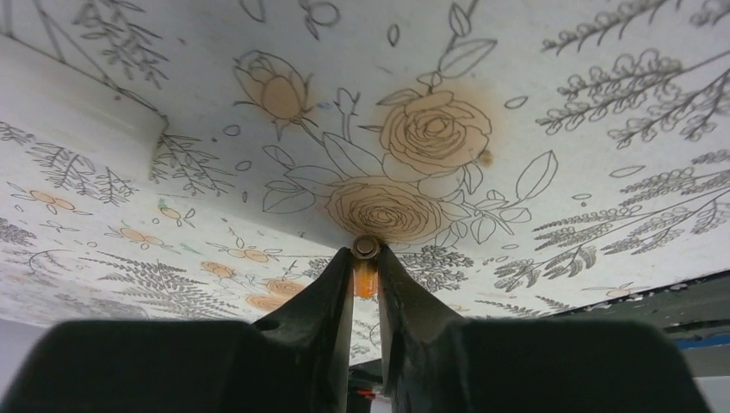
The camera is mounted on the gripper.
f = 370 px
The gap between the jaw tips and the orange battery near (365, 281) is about 11 millimeters.
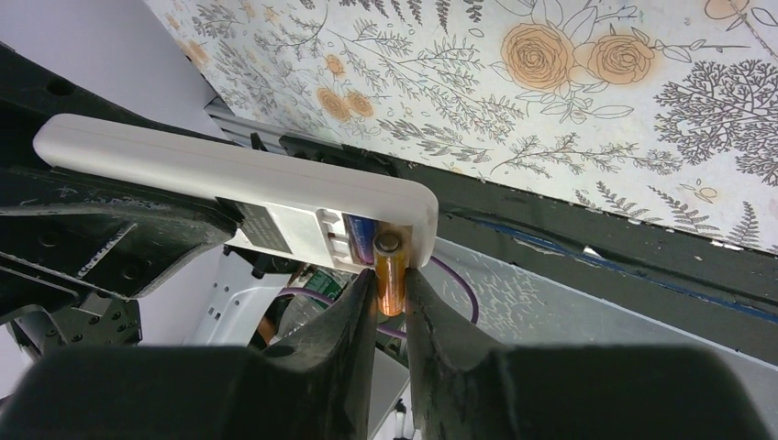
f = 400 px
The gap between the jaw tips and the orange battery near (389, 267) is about 24 millimeters.
